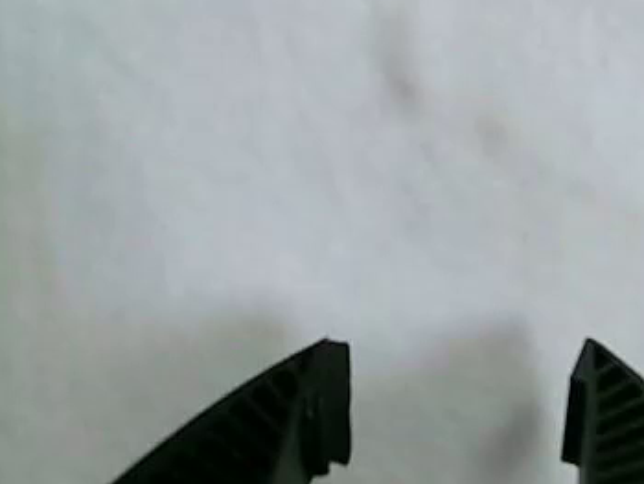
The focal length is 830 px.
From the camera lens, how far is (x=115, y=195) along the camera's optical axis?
156 millimetres

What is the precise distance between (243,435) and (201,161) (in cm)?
5.9

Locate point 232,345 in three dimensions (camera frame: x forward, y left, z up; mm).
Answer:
(146, 15, -18)

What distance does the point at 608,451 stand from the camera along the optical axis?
0.323 ft

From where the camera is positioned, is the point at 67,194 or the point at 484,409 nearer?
the point at 484,409

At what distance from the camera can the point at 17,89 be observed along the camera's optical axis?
16.4 centimetres

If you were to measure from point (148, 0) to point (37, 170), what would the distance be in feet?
0.124

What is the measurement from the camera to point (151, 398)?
0.489ft

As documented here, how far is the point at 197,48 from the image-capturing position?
155mm

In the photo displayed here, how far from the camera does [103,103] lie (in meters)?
0.159

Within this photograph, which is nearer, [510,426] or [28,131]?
[510,426]

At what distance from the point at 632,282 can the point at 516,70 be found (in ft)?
0.131

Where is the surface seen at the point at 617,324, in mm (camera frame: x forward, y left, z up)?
(129, -47, -13)

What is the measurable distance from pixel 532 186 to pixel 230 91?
0.186 ft

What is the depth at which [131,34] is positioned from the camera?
0.159 m

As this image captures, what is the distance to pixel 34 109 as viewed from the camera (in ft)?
0.533

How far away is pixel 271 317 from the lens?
0.145 metres

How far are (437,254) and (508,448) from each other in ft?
0.110

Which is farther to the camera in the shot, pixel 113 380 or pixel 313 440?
pixel 113 380

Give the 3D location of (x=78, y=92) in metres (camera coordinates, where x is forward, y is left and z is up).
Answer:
(0.160, 0.045, 0.028)

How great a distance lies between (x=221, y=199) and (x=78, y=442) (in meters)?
0.050
